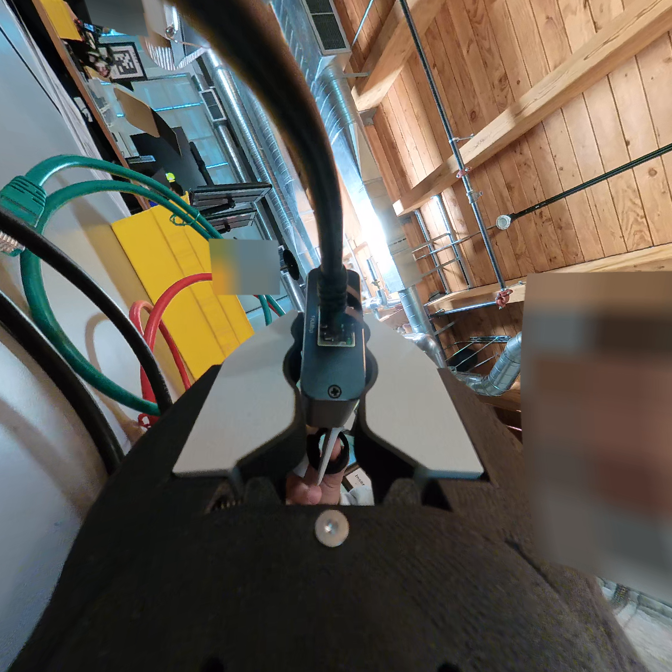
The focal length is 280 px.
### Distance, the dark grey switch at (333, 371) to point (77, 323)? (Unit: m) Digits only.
0.143

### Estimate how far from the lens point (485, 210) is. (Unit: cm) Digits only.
276.7

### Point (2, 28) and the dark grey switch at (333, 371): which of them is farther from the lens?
point (2, 28)

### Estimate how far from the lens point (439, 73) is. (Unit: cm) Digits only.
257.6

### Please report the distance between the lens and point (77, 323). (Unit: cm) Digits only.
14.7

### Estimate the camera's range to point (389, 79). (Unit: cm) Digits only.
293.6

